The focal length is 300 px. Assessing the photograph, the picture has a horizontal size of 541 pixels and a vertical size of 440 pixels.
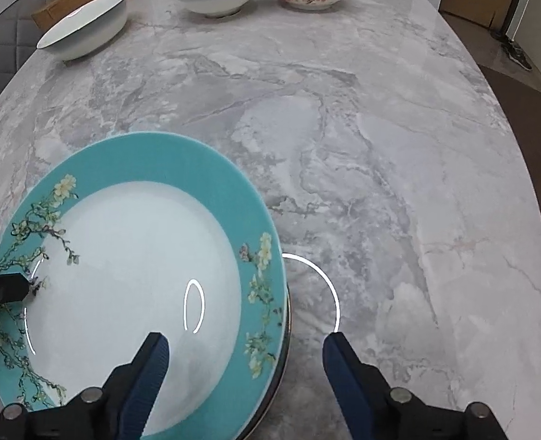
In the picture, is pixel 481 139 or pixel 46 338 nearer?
pixel 46 338

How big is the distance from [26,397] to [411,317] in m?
0.242

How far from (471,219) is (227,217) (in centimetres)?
16.9

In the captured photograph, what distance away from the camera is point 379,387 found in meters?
0.074

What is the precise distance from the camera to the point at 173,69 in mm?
268

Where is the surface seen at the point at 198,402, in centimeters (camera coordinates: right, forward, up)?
(-3.4, 12.0, -8.7)

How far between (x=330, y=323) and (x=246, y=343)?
0.054 meters

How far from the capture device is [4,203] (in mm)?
219

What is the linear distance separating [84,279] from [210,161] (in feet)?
0.366

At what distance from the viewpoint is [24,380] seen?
0.378 feet

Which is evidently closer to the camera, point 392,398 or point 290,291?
point 392,398

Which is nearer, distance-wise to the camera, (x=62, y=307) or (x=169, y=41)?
(x=62, y=307)

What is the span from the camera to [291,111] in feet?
0.735

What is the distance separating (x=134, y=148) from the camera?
0.167m

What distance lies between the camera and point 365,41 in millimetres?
272

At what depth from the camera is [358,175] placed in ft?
0.639

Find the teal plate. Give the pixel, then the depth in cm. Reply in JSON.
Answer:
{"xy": [143, 303], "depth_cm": 15.3}

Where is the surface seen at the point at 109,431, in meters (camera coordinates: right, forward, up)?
(-0.041, 0.052, -0.053)
